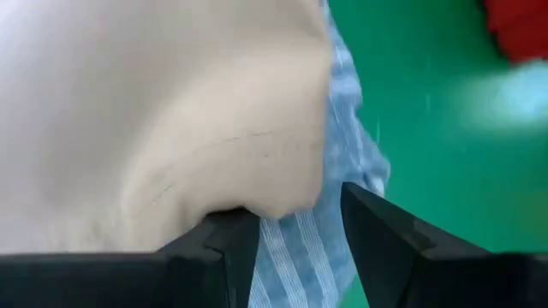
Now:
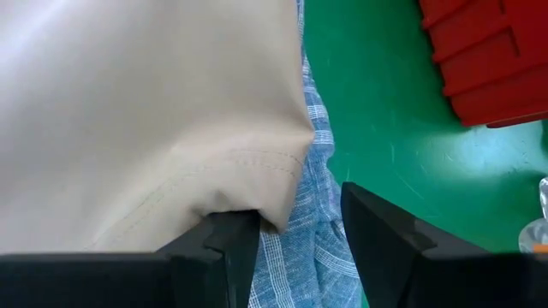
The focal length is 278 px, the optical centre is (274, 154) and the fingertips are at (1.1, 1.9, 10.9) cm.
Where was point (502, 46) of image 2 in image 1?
out of view
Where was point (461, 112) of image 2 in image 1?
[510, 46]
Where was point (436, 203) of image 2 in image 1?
[480, 153]
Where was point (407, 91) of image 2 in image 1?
[443, 28]
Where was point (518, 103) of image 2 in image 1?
out of view
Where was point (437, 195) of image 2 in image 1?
[482, 144]
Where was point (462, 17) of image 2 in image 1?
out of view
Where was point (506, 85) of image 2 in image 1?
out of view
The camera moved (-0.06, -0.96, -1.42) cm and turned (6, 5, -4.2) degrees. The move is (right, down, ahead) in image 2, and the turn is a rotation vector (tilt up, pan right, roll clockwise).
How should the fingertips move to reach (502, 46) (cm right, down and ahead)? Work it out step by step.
In image 1: out of view, so can't triangulate
Depth by eye ≈ 20.1 cm
Right of the camera ≈ 16.7 cm
Down from the camera ≈ -7.9 cm
From the fingertips = (right, down, depth) − fingertips = (16.7, -7.9, 20.1) − (1.1, 1.9, 10.9) = (15.6, -9.8, 9.2) cm
Between the fingers? no
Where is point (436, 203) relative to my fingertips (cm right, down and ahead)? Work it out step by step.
In image 1: (480, 153)
Lens distortion: small
Corrected for the turn = (480, 153) rotated by (-6, -5, 4.2) degrees = (445, 195)
Disparity in x = 445 − 436 = 9 px, too small to triangulate
Depth by eye ≈ 23.7 cm
Right of the camera ≈ 14.0 cm
Down from the camera ≈ 4.2 cm
From the fingertips = (right, down, depth) − fingertips = (14.0, 4.2, 23.7) − (1.1, 1.9, 10.9) = (12.9, 2.3, 12.8) cm
Between the fingers? no
